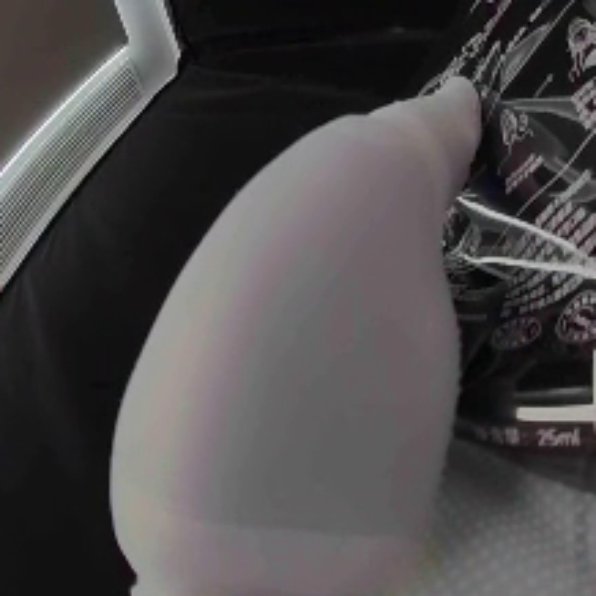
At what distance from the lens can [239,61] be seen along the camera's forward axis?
1.41 m

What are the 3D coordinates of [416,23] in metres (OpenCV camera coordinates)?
(0.383, -0.734, 1.040)

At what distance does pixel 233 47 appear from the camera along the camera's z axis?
143.6 centimetres

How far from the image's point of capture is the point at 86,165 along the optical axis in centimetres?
132.1

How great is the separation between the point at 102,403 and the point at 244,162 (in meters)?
0.65

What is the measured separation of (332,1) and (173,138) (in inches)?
27.59

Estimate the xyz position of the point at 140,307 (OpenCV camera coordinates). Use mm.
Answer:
(-389, 31, 903)

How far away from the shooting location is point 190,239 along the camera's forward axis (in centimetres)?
97.1

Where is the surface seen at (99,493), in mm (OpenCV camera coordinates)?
(-400, 325, 689)

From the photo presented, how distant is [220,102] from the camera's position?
1.31 meters

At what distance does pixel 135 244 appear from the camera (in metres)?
1.03

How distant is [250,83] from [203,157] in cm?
35.0

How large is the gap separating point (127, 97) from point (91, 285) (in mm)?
775

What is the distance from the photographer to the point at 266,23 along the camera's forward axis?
1.30 meters

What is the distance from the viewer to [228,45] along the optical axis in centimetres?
144.4

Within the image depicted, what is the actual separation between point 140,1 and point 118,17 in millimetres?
118

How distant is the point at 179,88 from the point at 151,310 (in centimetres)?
97.1

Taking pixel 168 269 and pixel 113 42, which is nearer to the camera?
pixel 168 269

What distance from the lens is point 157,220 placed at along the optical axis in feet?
3.48
